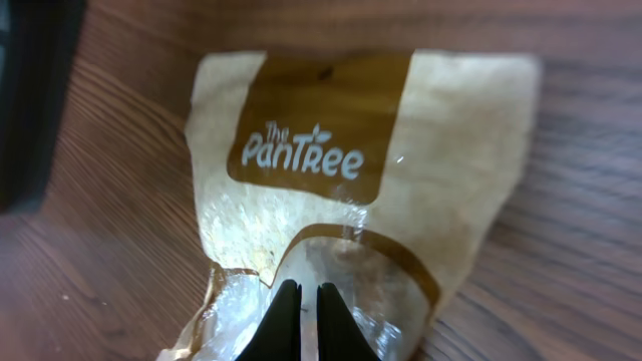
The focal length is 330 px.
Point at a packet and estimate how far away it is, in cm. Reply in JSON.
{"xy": [357, 149], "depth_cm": 11.8}
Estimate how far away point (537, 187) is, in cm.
11.4
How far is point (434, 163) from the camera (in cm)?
11.5
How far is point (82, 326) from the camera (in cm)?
26.4
